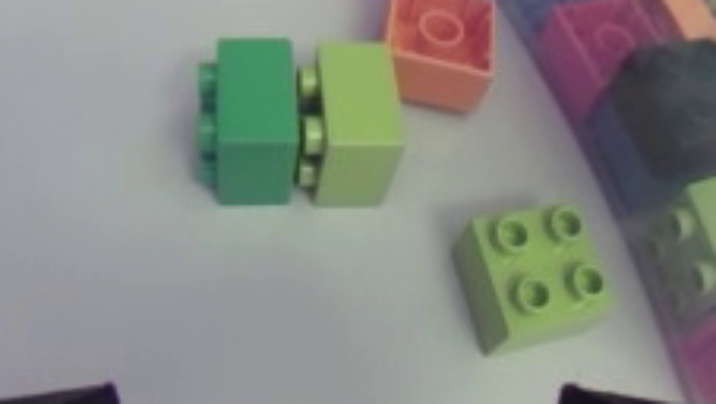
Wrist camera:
> Am I right that the lime green brick seen at (351,149) is wider than 3.4cm?
a) Yes
b) No
b
> Find the distance between the lime green brick seen at (351,149) and the camera.
a) 17.0cm
b) 11.0cm
a
> The lime green brick seen at (351,149) — how long is it?
a) 4.2cm
b) 8.8cm
a
